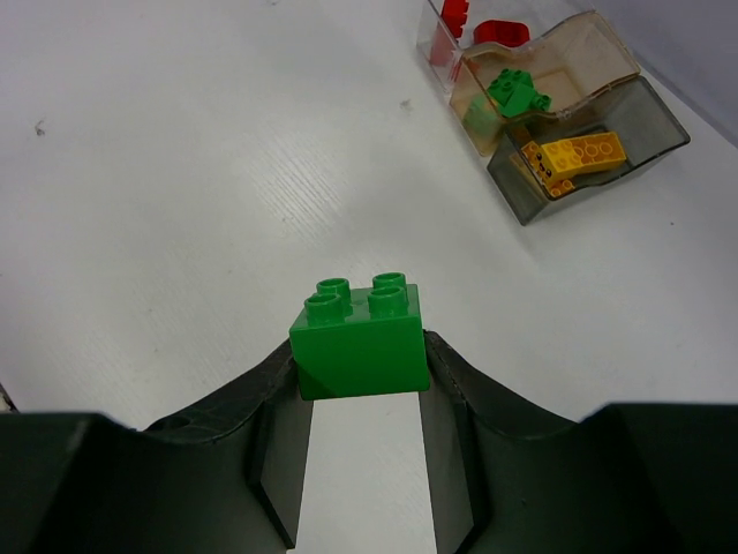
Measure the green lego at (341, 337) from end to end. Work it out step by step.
Physical size ≈ 3.5 cm
Edges: (291, 343), (421, 330)
Size in pixels = √((421 - 291)² + (343 - 330)²) = 131 px
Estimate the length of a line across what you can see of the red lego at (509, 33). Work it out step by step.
Physical size ≈ 5.9 cm
Edges: (474, 31), (529, 35)
Size in pixels = √((529 - 474)² + (35 - 31)²) = 55 px
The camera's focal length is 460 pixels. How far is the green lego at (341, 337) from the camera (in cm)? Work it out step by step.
Depth = focal length · physical size / size in pixels = 460 · 3.5 / 131 = 12.3 cm
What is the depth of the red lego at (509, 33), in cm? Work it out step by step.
Depth = focal length · physical size / size in pixels = 460 · 5.9 / 55 = 49.3 cm
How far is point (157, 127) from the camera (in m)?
0.439
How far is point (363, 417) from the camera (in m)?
0.371
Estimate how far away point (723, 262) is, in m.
0.443
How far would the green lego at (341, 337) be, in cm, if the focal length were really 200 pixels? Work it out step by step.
Depth = focal length · physical size / size in pixels = 200 · 3.5 / 131 = 5.3 cm
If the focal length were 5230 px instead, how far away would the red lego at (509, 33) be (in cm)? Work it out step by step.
Depth = focal length · physical size / size in pixels = 5230 · 5.9 / 55 = 561.0 cm
